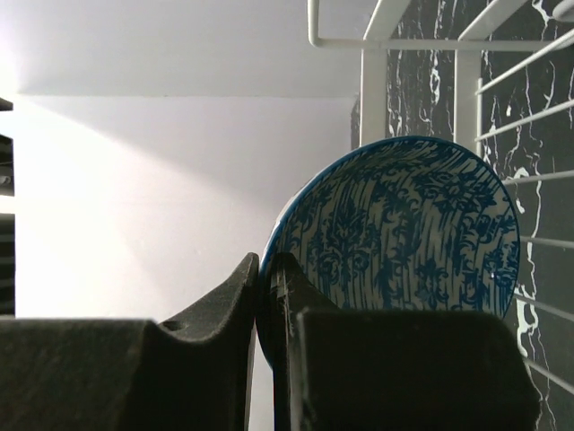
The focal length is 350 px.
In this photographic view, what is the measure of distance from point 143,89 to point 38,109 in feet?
1.04

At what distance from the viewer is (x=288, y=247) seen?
0.16m

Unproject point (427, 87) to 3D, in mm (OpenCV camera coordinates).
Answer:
(158, -148, 396)

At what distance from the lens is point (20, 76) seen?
2.854 ft

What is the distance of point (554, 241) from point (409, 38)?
1.209 feet

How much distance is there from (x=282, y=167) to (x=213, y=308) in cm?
88.7

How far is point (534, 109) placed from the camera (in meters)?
0.21

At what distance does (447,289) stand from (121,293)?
978 mm

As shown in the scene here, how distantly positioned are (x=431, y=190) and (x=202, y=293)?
0.88 metres

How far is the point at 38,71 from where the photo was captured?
2.744 ft

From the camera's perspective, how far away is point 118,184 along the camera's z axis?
96.8 cm

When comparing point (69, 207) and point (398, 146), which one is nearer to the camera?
point (398, 146)

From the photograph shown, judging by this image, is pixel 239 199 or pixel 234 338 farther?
pixel 239 199

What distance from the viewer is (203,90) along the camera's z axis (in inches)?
36.13

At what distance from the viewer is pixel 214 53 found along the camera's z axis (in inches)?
28.61

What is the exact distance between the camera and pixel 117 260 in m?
0.97

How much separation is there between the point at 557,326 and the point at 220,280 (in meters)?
0.85

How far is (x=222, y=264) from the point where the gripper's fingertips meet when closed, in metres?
0.84

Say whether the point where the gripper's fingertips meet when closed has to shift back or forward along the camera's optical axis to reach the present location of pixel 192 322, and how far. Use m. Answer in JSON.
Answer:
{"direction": "back", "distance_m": 0.076}

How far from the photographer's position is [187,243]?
96.6 centimetres

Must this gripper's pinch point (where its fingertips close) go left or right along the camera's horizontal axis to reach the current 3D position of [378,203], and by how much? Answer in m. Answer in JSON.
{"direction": "right", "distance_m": 0.052}

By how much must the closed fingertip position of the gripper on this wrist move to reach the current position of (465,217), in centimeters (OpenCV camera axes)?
(9.1, -1.7, 1.5)

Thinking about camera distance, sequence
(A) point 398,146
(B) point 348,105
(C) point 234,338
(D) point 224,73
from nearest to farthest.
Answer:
1. (C) point 234,338
2. (A) point 398,146
3. (D) point 224,73
4. (B) point 348,105

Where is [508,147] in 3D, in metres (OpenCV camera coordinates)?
(0.152, -0.049, 0.241)

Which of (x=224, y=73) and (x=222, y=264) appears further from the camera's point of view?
(x=222, y=264)

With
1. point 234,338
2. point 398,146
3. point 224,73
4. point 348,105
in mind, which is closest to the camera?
point 234,338

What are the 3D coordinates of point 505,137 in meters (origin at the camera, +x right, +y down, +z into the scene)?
(0.153, -0.057, 0.245)
